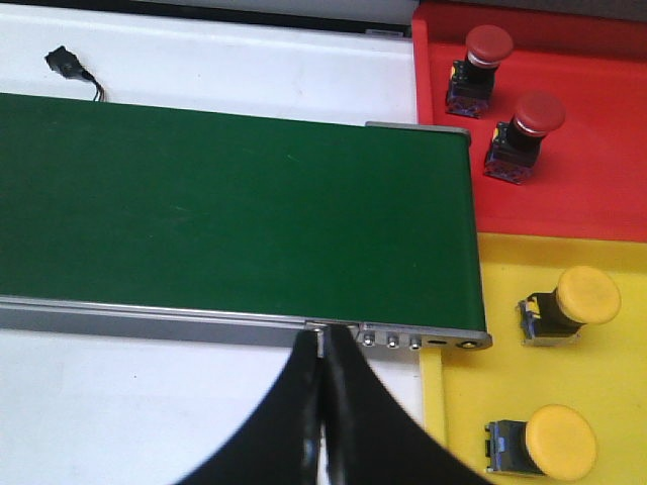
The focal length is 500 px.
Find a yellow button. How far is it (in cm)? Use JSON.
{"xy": [560, 439], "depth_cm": 26.5}
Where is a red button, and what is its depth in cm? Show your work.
Location: (488, 42)
Opposite edges: (466, 43), (513, 43)
Span in pixels = 513 − 466 = 47 px
True span ≈ 3.7 cm
Depth = focal length × true span ÷ span in pixels = 500 × 3.7 ÷ 47 = 39.4 cm
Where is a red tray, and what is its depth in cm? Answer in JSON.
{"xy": [584, 191], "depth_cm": 43.3}
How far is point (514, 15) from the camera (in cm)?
47.0
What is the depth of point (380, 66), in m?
0.492
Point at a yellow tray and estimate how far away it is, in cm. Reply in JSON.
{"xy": [596, 376], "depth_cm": 35.9}
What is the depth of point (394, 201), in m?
0.341
